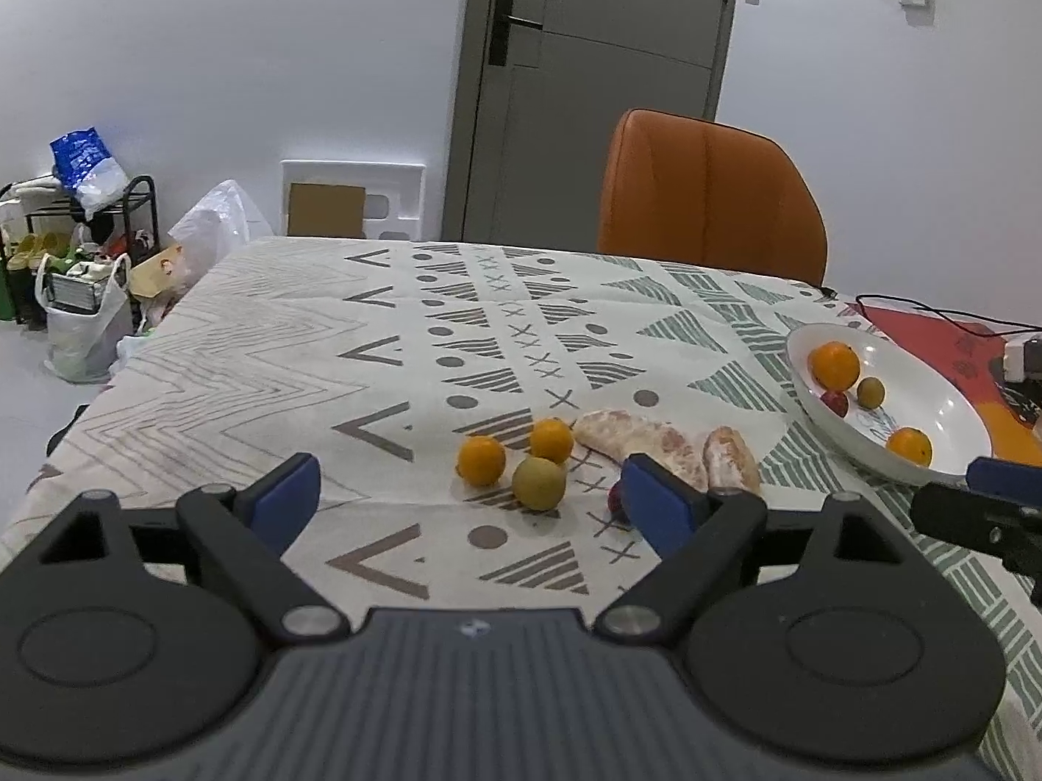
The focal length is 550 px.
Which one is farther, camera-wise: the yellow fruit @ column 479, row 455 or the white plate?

the white plate

